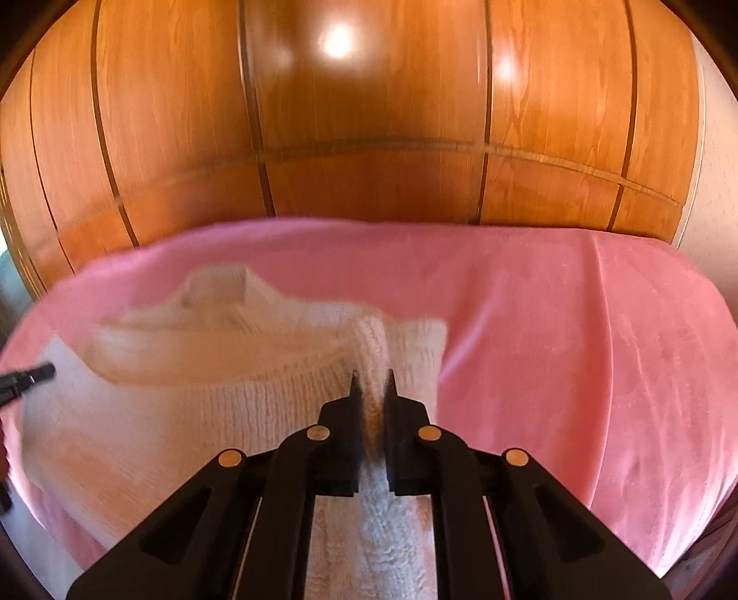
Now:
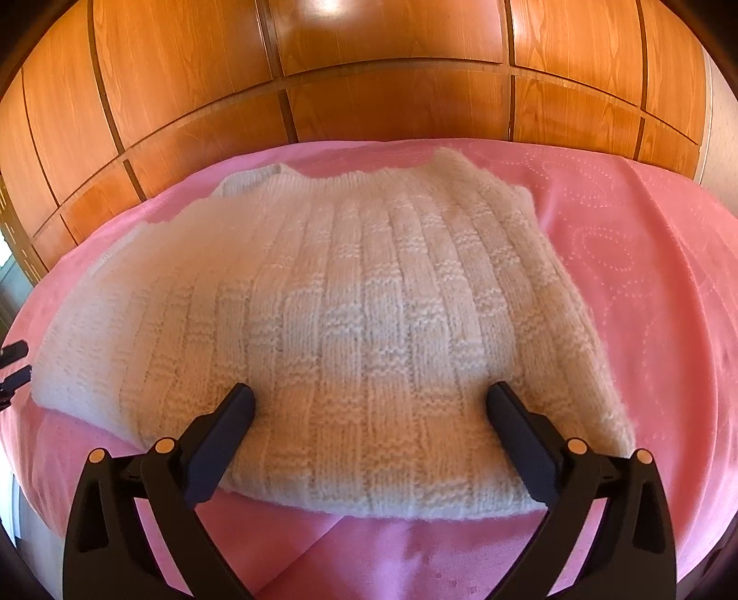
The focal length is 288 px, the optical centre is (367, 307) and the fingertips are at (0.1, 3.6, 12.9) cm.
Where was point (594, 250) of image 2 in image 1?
[508, 372]
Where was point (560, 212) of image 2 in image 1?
[488, 329]
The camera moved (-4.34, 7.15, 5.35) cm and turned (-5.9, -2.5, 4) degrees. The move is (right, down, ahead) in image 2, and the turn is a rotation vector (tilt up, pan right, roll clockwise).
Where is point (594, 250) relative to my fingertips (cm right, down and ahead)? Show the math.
In image 1: (508, 372)
Lens distortion: too large to triangulate
Estimated depth ≈ 18.0 cm
Right of the camera ≈ 18.8 cm
Down from the camera ≈ -4.7 cm
From the fingertips = (right, down, depth) - fingertips = (18.8, -4.7, 18.0) - (0.1, 3.6, 12.9) = (18.7, -8.3, 5.1) cm
If I closed now, would that point be between the fingertips? no
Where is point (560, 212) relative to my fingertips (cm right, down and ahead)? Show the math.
In image 1: (488, 329)
Lens distortion: too large to triangulate
Estimated depth ≈ 21.3 cm
Right of the camera ≈ 18.0 cm
Down from the camera ≈ -8.9 cm
From the fingertips = (right, down, depth) - fingertips = (18.0, -8.9, 21.3) - (0.1, 3.6, 12.9) = (17.9, -12.5, 8.4) cm
If I closed now, would that point be between the fingertips? no
